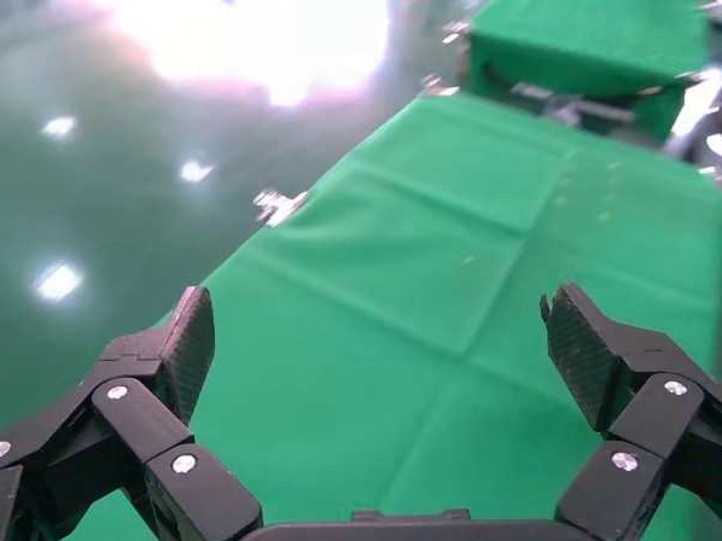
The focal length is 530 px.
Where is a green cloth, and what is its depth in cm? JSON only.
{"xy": [599, 38], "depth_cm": 136.5}
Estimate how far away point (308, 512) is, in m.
0.480
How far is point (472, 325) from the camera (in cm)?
65.8
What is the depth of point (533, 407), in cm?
58.5
